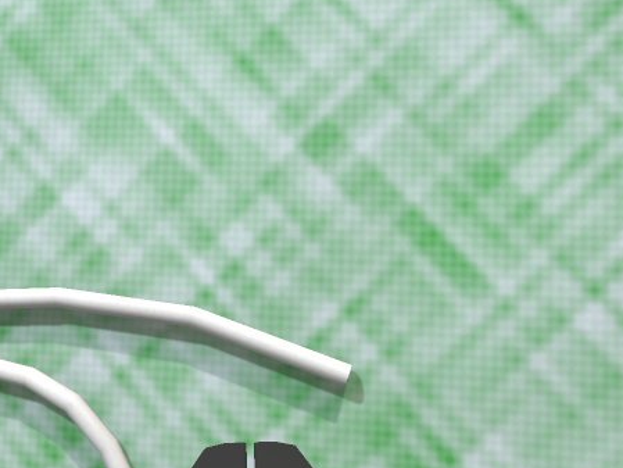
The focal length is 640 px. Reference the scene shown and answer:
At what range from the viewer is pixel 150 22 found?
125 millimetres

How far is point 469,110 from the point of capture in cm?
11.9

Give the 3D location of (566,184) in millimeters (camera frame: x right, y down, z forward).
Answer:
(44, -9, 117)

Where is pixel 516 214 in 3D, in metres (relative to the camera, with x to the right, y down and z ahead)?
(0.036, -0.003, 0.117)

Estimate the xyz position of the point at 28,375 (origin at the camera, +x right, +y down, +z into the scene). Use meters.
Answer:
(-0.054, 0.027, 0.117)

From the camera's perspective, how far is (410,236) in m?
0.12

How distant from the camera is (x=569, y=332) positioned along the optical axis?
0.379ft

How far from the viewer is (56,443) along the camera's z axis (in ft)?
0.39

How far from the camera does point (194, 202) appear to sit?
121 mm

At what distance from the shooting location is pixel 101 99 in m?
0.12

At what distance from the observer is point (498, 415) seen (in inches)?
4.53

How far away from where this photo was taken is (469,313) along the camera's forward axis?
11.7 centimetres
